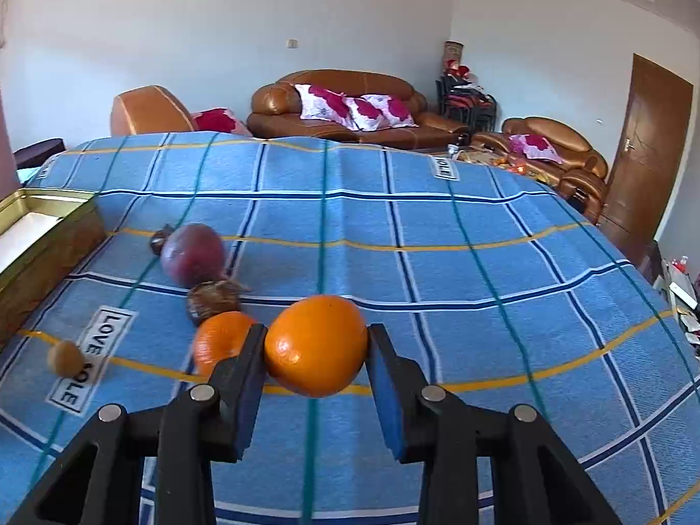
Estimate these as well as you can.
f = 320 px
The range from the camera to the small round orange citrus fruit at (x=317, y=338) is 9.9 centimeters.
A string stretched from the purple round fruit at (x=192, y=255) to the blue checked cloth at (x=538, y=292) would measure 29.5 centimeters.
The true width of the small round orange citrus fruit at (x=317, y=338) is 3.4 centimeters.
